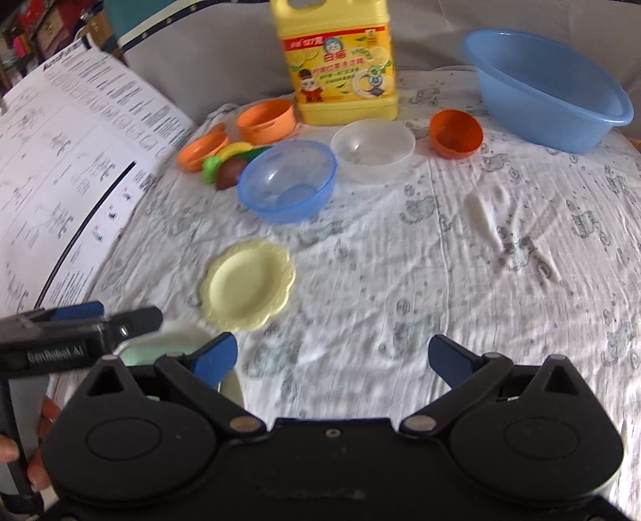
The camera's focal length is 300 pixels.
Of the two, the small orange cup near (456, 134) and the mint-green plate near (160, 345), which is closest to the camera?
the mint-green plate
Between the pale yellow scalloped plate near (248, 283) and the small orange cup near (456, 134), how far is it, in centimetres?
29.1 centimetres
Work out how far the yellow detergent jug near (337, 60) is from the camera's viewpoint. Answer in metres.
0.321 metres
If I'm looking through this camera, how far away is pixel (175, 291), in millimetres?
288 millimetres
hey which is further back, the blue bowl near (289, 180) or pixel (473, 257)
the blue bowl near (289, 180)
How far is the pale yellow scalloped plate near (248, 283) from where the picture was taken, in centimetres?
27.3 centimetres
